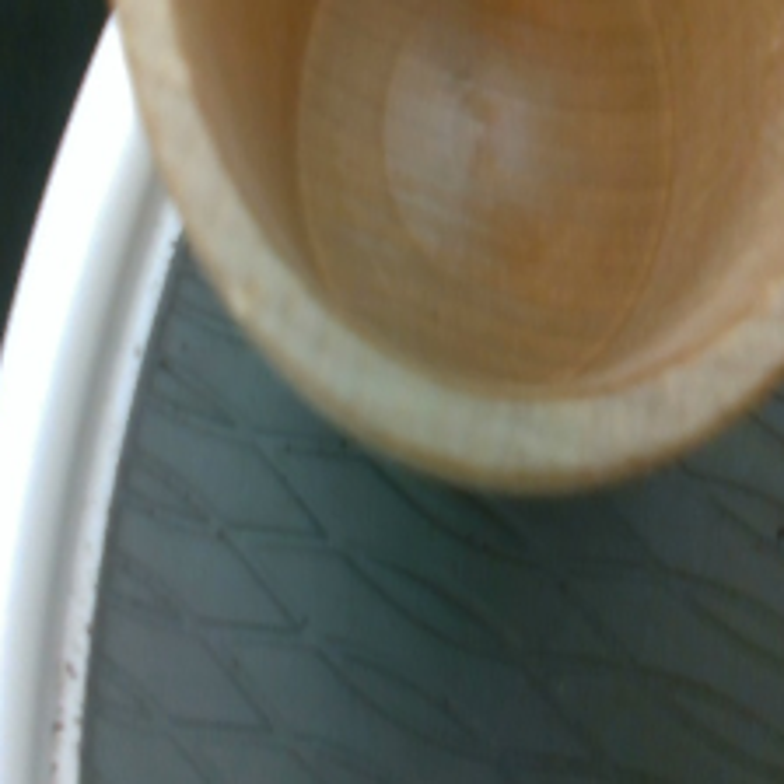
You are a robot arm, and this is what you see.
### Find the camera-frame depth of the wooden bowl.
approx. 110 mm

